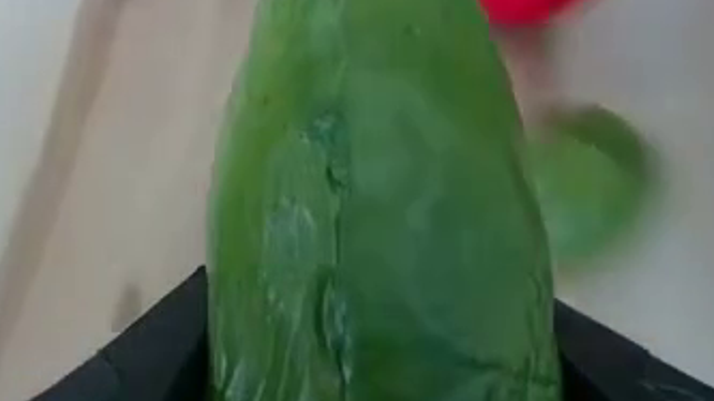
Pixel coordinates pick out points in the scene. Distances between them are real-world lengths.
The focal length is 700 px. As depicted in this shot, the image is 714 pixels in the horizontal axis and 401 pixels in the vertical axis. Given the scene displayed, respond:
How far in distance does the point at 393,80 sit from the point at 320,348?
29 millimetres

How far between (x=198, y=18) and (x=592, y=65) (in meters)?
0.149

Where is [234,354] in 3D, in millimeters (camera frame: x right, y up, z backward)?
(-12, -15, -69)

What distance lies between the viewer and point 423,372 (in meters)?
0.065

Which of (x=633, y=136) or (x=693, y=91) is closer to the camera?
(x=633, y=136)

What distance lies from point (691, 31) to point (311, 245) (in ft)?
0.836

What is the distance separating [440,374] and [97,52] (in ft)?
0.733

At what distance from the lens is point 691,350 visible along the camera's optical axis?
22.9 cm

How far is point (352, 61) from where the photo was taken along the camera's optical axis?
0.241 feet

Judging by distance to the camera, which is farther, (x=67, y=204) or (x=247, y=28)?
(x=247, y=28)

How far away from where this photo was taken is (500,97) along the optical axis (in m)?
0.082

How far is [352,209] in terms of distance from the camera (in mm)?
68

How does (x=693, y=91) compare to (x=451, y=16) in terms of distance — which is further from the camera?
(x=693, y=91)

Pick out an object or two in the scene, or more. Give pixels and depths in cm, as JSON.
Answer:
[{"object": "cucumber", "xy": [374, 213], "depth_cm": 6.8}]

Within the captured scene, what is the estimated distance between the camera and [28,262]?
0.218 metres

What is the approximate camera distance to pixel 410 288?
0.218 feet

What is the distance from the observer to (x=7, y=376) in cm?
20.5

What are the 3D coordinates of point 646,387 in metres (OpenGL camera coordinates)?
(0.028, -0.018, -0.071)
